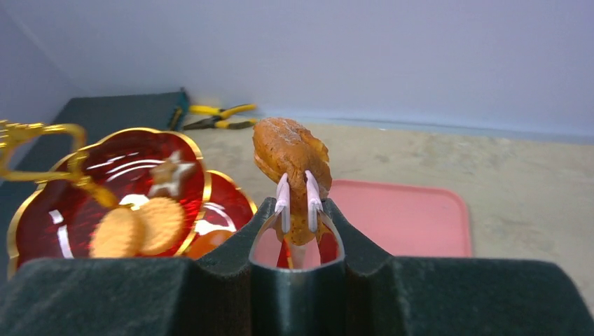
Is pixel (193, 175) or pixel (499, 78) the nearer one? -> pixel (193, 175)
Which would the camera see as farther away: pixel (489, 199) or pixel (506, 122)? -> pixel (506, 122)
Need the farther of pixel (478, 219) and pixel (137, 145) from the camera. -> pixel (478, 219)
